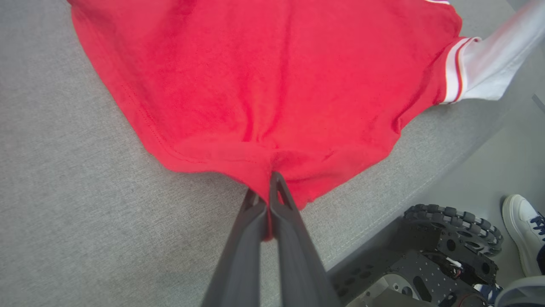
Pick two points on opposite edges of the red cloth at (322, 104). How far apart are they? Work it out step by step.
True size ≈ 30.6 cm
Endpoints: (118, 104), (433, 104)
Size in the image = 433 - 118 = 315 px
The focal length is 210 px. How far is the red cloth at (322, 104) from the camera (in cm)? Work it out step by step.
Depth = focal length · true size / size in the image = 210 · 30.6 / 315 = 20.4 cm
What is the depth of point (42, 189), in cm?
15.0
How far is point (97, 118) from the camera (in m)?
0.170
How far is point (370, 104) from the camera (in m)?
0.223
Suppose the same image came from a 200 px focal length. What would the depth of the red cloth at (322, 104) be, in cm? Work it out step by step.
Depth = focal length · true size / size in the image = 200 · 30.6 / 315 = 19.4 cm
